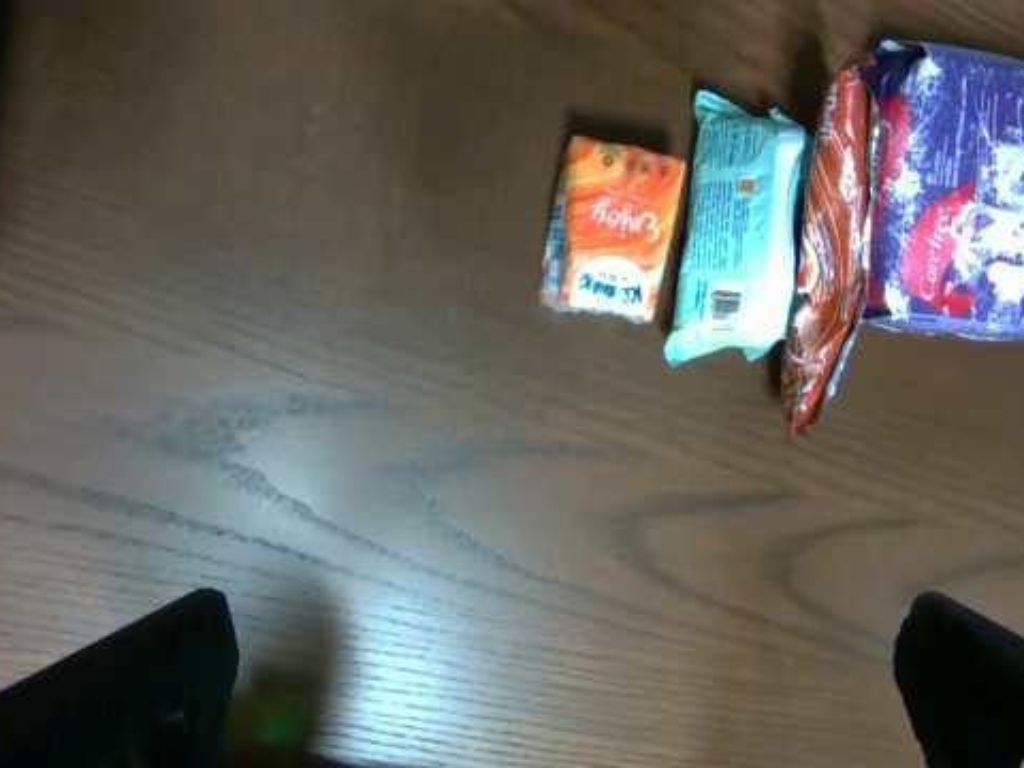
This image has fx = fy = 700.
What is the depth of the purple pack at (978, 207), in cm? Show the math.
Real span ≈ 12.6 cm
Edge pixels: (964, 334), (995, 57)
Span in the image = √((995 − 964)² + (334 − 57)²) = 279 px
Distance from the camera = focal length × real span ÷ span in the image = 700 × 12.6 ÷ 279 = 31.6 cm
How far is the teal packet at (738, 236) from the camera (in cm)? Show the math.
Real span ≈ 10.4 cm
Edge pixels: (726, 346), (753, 117)
Span in the image = √((753 − 726)² + (346 − 117)²) = 231 px
Distance from the camera = focal length × real span ÷ span in the image = 700 × 10.4 ÷ 231 = 31.5 cm
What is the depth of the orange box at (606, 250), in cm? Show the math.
Real span ≈ 7.4 cm
Edge pixels: (595, 310), (628, 145)
Span in the image = √((628 − 595)² + (310 − 145)²) = 168 px
Distance from the camera = focal length × real span ÷ span in the image = 700 × 7.4 ÷ 168 = 30.8 cm
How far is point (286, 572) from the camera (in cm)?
32.8
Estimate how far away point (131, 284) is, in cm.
29.4
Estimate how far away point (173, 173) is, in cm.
29.1
